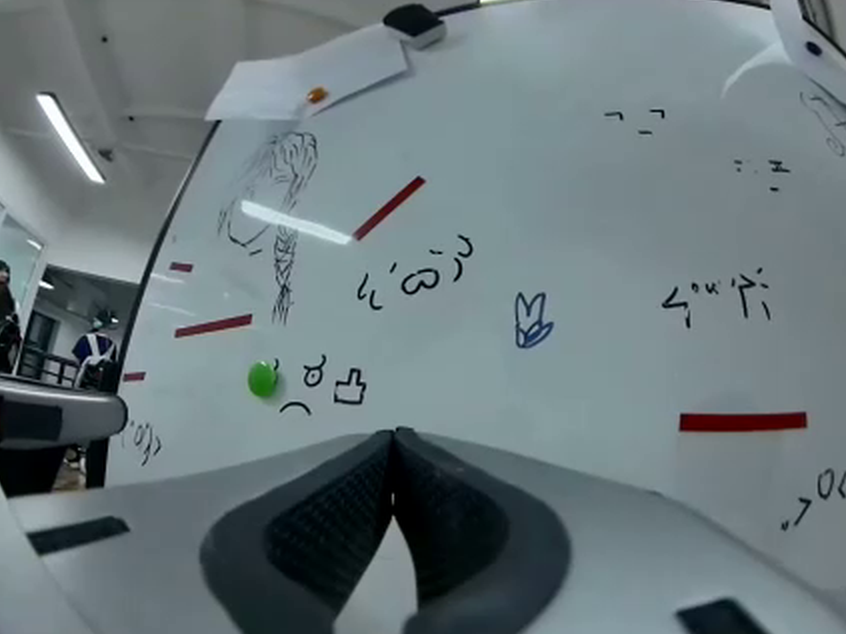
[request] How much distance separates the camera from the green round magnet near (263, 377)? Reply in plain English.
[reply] It's roughly 0.226 m from the lens.
